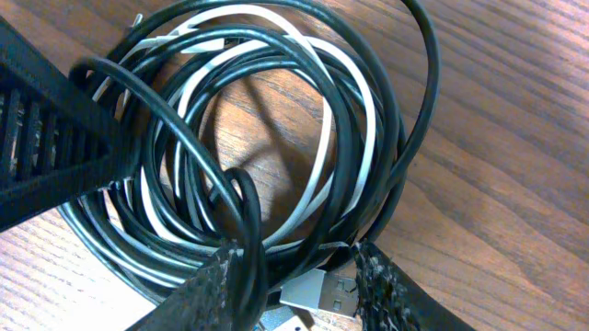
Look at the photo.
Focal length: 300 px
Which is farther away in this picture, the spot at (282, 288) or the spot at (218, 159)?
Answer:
the spot at (218, 159)
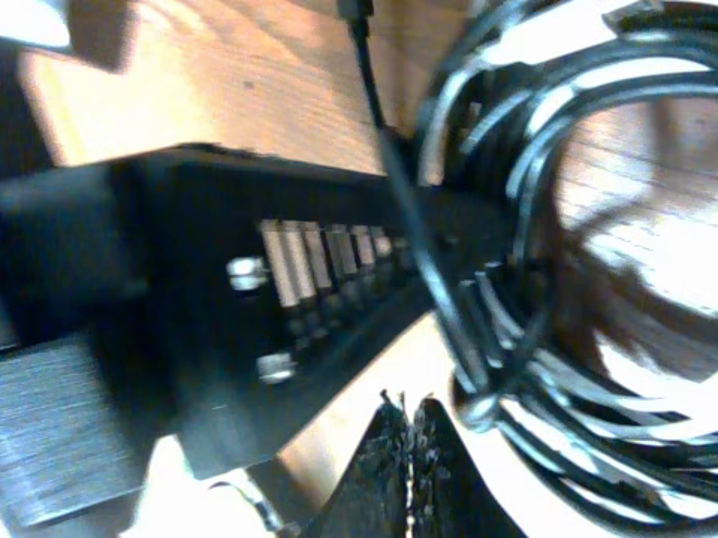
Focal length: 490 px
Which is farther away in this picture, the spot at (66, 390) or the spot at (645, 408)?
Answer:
the spot at (645, 408)
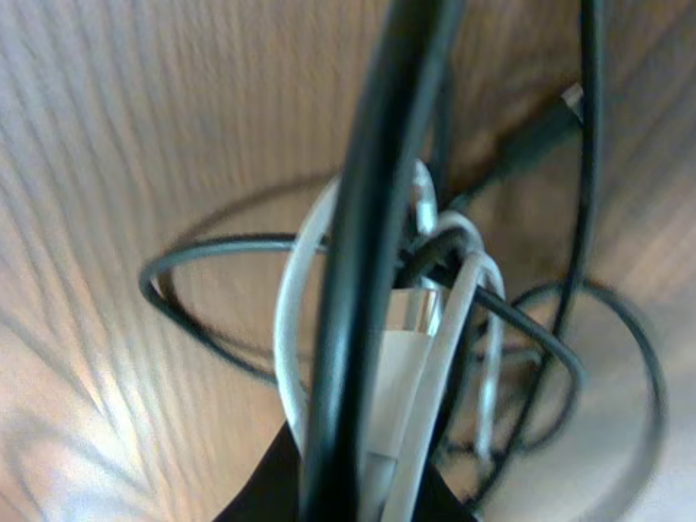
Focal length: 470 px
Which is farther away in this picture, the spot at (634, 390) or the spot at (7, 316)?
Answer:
the spot at (634, 390)
